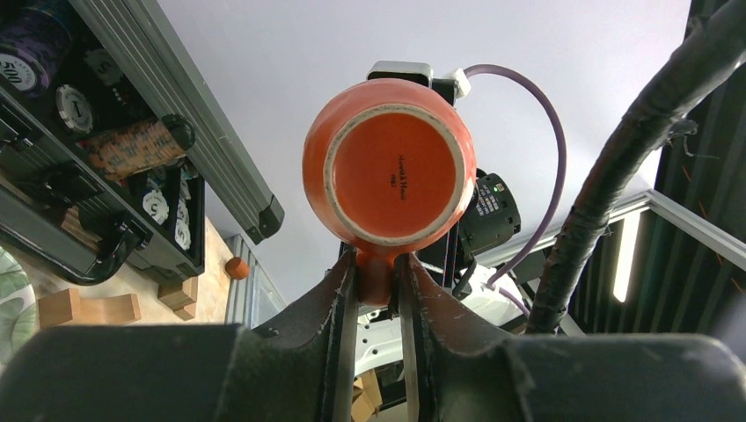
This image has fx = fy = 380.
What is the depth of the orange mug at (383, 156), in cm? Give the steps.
True span ≈ 5.1 cm
Opposite edges: (348, 88), (429, 244)
Span in the image = √((429 − 348)² + (244 − 88)²) = 176 px
Distance from the camera = focal length × true span ÷ span in the image = 380 × 5.1 ÷ 176 = 11.0 cm
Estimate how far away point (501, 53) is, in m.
0.670
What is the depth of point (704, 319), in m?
2.406
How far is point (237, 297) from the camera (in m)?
0.630
